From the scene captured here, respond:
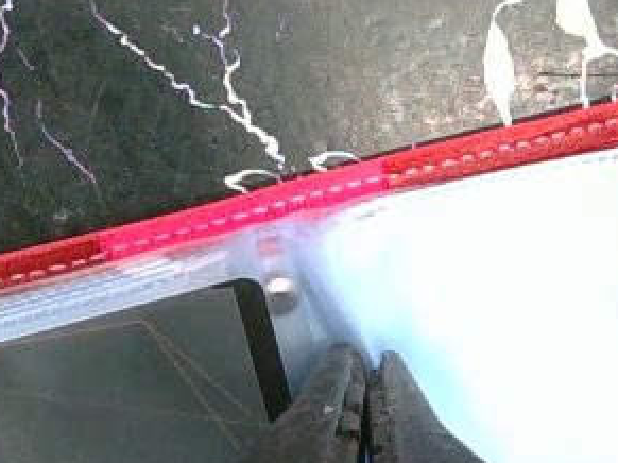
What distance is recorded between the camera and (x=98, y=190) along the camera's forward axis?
0.137m

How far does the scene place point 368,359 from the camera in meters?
0.146

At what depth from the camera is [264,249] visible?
0.462 feet

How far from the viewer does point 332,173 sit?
0.462 feet

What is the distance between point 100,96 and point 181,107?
0.44 inches

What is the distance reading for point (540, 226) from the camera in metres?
0.143

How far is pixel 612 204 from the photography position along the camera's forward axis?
14.2 cm

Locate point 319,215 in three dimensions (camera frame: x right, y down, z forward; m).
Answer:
(0.002, -0.002, 0.141)

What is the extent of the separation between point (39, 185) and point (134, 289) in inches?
0.80

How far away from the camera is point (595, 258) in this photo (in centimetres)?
14.4

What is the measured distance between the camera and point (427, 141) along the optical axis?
0.142 meters

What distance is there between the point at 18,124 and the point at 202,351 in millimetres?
43

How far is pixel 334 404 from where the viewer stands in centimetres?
11.5

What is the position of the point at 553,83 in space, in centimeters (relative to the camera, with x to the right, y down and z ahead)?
(3.9, -2.3, 14.3)

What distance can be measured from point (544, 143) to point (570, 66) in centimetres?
1.2

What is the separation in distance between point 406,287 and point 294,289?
0.058 feet

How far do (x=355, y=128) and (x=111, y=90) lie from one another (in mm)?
36

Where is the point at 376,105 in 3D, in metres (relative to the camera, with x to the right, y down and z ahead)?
(0.011, -0.019, 0.139)
